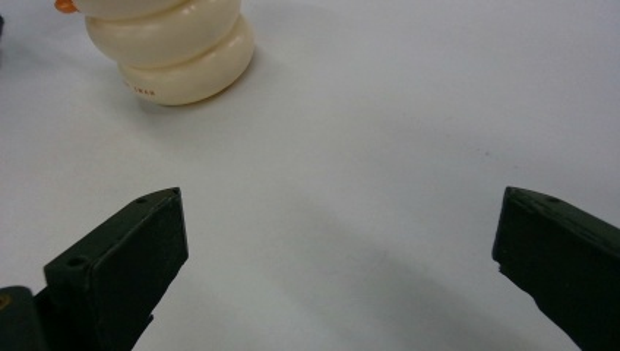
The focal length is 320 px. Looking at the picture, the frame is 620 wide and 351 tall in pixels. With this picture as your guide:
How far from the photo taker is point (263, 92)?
0.743 feet

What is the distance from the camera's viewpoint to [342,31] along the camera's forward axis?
257mm

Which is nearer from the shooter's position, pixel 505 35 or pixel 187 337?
pixel 187 337

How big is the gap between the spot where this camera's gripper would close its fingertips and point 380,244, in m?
0.052

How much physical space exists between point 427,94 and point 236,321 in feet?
0.558

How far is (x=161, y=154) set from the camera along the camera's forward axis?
20.6 cm

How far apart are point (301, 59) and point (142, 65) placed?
0.363 feet

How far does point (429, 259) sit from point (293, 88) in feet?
0.474

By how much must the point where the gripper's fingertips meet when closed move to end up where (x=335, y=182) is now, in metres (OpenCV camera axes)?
(0.005, -0.003, 0.062)

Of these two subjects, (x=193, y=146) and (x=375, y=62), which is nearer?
(x=193, y=146)

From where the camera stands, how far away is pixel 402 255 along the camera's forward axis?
0.477ft

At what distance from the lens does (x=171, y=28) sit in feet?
0.603

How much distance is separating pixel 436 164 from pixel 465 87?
66mm

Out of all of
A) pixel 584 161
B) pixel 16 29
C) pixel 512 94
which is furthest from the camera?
pixel 16 29

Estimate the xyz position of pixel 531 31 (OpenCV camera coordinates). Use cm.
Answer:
(15.7, -10.2, 22.3)

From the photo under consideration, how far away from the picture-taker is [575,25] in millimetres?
220

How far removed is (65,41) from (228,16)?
0.772ft

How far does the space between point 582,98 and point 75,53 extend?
0.410 m

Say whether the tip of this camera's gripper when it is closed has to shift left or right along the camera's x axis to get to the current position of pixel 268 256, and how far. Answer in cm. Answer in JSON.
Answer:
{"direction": "left", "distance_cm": 2.9}

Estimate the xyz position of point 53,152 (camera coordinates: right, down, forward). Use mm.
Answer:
(-182, -16, 224)

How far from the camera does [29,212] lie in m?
0.194

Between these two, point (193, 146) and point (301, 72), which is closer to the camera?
point (193, 146)

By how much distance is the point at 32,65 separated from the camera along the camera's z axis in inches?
11.98

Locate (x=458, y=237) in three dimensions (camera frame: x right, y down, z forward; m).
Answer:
(0.069, 0.029, 0.146)

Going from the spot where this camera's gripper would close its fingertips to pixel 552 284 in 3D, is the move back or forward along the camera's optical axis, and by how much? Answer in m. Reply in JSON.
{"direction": "back", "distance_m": 0.050}

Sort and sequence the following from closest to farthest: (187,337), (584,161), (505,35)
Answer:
(187,337) → (584,161) → (505,35)

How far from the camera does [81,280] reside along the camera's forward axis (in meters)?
0.058
